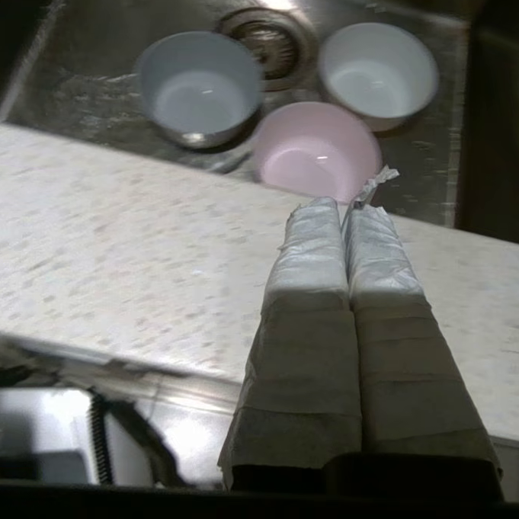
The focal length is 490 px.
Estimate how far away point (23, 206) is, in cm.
23.1
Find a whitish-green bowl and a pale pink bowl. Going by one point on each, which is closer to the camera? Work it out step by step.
Whitish-green bowl: pixel (378, 73), depth ~ 56.5 cm
Pale pink bowl: pixel (315, 149), depth ~ 51.1 cm
Compare the depths: 51.1 < 56.5
Closer: pale pink bowl
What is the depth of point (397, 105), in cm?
55.2
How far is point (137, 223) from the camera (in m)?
0.236
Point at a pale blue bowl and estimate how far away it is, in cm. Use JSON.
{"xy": [198, 87], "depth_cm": 53.1}
